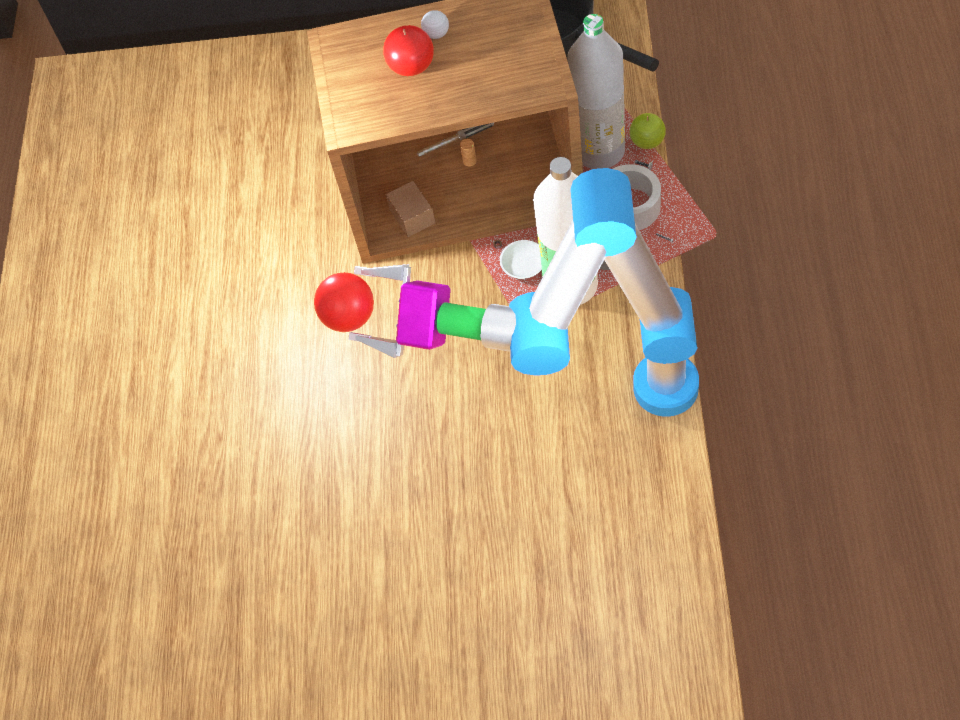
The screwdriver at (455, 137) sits 2.42m from the camera.
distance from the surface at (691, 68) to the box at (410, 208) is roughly 1.28m
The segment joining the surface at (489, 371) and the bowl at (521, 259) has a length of 0.21m.
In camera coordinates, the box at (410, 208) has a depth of 2.32m.
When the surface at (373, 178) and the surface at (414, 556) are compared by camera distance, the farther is the surface at (373, 178).
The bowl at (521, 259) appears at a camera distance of 2.31m.
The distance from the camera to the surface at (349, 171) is 2.26m.
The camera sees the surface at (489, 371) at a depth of 2.22m.
